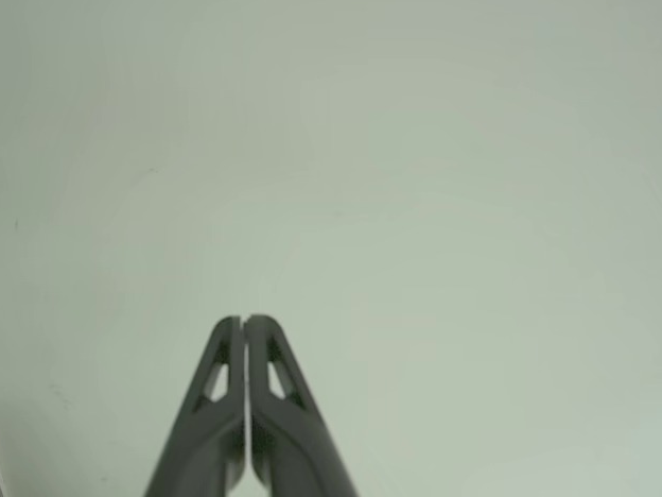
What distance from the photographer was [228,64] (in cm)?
57.4

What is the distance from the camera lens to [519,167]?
676 millimetres

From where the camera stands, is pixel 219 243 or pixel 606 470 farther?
pixel 606 470

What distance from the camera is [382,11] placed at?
1.900 ft

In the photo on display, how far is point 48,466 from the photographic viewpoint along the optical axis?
787 millimetres

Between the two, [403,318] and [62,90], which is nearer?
[62,90]

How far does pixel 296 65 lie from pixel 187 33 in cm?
12.4

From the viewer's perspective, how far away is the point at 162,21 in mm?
545

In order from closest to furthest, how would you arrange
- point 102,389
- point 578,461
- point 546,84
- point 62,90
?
1. point 62,90
2. point 546,84
3. point 102,389
4. point 578,461

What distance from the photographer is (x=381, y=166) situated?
2.135 feet

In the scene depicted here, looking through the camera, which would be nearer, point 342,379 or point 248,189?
point 248,189

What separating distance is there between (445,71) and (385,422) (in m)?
0.52

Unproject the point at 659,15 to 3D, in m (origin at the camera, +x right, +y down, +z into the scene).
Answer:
(0.345, -0.247, 0.623)

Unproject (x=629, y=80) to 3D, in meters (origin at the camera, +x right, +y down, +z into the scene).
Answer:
(0.329, -0.186, 0.649)

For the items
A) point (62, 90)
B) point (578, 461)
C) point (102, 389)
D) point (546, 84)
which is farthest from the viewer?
point (578, 461)

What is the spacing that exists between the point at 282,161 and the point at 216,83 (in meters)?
0.12

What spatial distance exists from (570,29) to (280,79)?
12.31 inches

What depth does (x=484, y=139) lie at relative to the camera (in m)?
0.65

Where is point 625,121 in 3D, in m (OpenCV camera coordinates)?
(0.335, -0.145, 0.668)

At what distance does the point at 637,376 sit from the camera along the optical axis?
843mm

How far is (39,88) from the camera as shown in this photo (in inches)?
21.64

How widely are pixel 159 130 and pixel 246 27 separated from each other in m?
0.15

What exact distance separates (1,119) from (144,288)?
0.27 m
